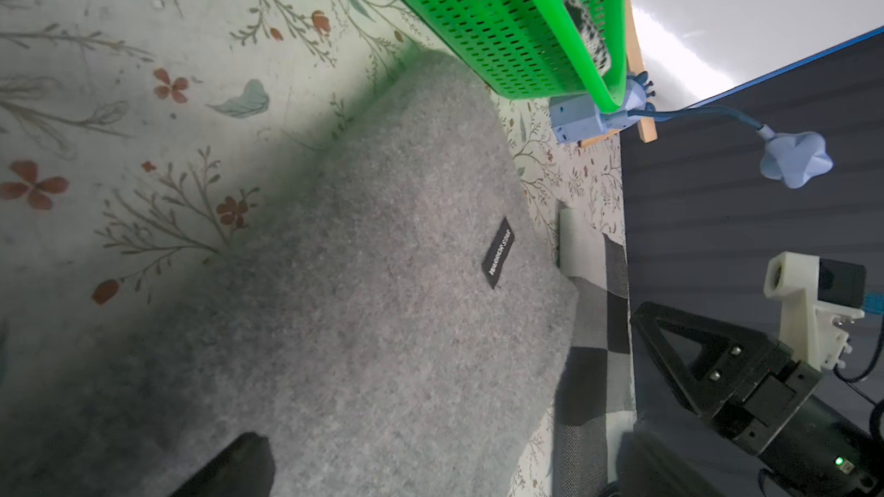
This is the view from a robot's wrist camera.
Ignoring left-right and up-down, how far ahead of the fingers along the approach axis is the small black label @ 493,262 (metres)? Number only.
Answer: 0.138
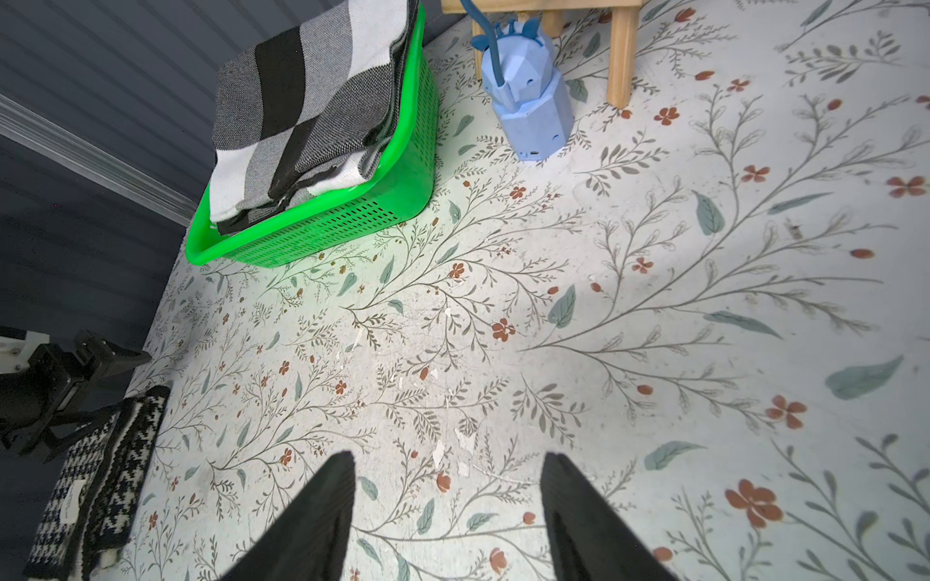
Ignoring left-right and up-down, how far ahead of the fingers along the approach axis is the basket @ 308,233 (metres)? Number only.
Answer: 0.309
